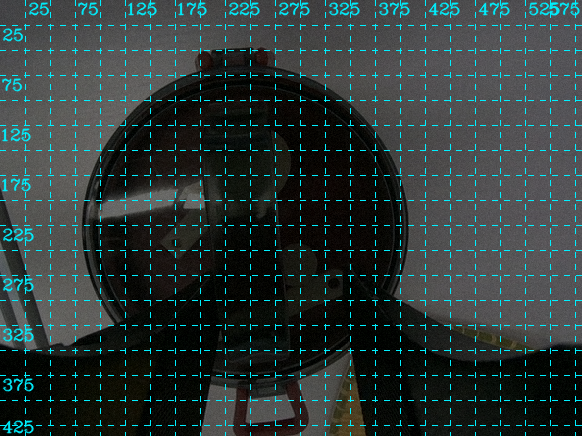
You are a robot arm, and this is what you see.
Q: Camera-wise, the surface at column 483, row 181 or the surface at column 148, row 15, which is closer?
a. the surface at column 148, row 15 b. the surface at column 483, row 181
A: a
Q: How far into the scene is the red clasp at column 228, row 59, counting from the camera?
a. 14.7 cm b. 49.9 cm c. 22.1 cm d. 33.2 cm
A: a
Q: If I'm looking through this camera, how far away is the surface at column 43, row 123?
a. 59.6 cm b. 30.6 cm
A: b
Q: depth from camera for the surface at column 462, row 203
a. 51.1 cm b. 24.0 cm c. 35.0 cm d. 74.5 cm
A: c
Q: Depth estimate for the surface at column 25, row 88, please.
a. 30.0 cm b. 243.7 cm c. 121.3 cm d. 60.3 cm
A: a
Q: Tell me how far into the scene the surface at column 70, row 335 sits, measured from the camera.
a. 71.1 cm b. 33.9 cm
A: b
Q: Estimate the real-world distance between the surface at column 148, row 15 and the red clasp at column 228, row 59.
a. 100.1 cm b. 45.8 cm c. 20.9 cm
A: c
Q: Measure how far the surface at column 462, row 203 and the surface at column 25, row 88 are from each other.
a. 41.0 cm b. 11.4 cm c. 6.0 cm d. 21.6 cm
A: a
